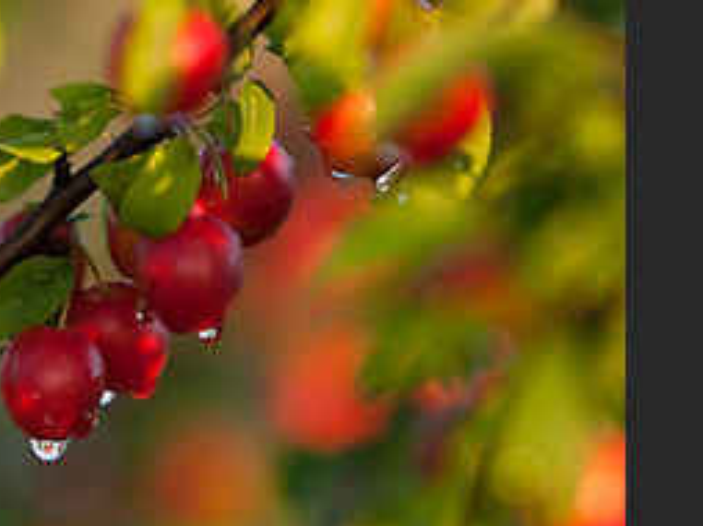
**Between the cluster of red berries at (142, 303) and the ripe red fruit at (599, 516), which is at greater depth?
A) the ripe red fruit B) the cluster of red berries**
B)

